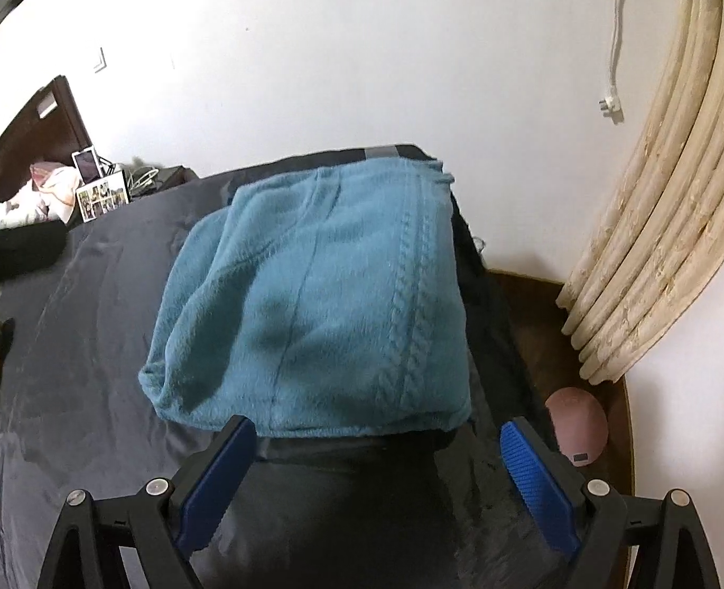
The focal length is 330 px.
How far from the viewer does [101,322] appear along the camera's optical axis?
29.9cm

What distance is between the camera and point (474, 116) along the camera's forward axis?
70.6 centimetres

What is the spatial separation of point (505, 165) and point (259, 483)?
90.4 centimetres

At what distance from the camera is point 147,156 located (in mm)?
940

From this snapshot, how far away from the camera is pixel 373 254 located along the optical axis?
232mm

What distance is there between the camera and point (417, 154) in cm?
47.4

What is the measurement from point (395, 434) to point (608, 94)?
908 millimetres

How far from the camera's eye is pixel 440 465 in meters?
0.202

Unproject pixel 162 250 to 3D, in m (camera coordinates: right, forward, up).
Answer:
(-0.262, 0.369, 0.063)

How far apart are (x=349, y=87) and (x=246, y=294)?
72.0 cm

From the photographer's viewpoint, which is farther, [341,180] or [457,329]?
[341,180]

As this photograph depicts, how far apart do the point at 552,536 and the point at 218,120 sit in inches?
43.15

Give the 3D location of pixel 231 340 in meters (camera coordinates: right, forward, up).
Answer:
(-0.092, 0.215, -0.031)

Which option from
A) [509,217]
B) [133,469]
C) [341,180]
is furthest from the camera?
[509,217]

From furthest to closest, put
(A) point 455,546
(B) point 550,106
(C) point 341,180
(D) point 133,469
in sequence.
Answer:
(B) point 550,106, (C) point 341,180, (D) point 133,469, (A) point 455,546

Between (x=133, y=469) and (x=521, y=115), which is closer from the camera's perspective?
(x=133, y=469)

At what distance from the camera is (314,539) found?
174mm

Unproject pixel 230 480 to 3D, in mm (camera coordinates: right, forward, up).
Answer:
(-43, 85, -57)

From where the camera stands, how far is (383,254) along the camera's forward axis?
229 mm

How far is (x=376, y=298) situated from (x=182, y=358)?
13.9 cm

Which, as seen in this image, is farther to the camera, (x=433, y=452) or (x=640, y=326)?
(x=640, y=326)

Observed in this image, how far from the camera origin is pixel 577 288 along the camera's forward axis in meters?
1.005

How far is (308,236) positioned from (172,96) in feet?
3.125
